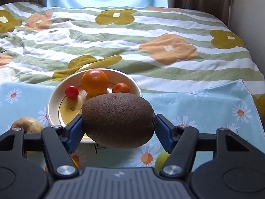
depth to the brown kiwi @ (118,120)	11.8 cm
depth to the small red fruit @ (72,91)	39.3 cm
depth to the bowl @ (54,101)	38.0 cm
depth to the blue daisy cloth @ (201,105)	37.6 cm
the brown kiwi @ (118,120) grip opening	5.2 cm
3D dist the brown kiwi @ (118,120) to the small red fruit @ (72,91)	29.4 cm
